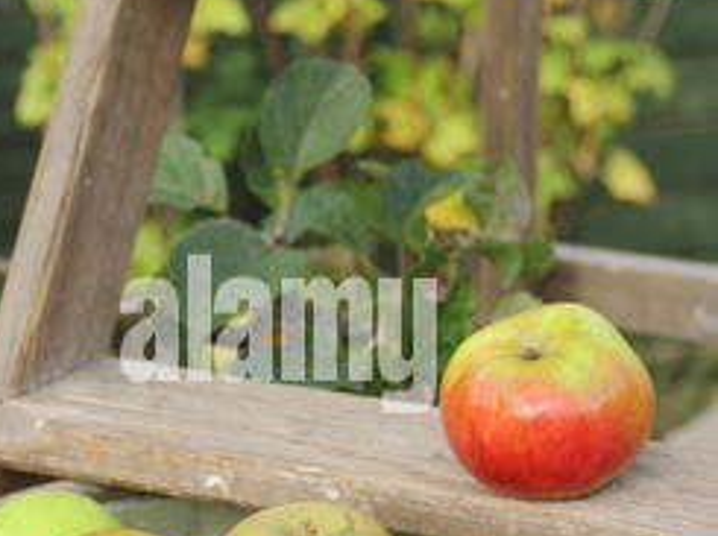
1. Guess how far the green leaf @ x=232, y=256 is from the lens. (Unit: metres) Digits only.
1.51
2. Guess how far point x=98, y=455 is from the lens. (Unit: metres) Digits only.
1.31
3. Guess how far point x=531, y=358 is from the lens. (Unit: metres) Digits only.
1.22
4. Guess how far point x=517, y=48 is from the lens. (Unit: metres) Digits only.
1.93
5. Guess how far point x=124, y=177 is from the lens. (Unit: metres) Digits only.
1.39
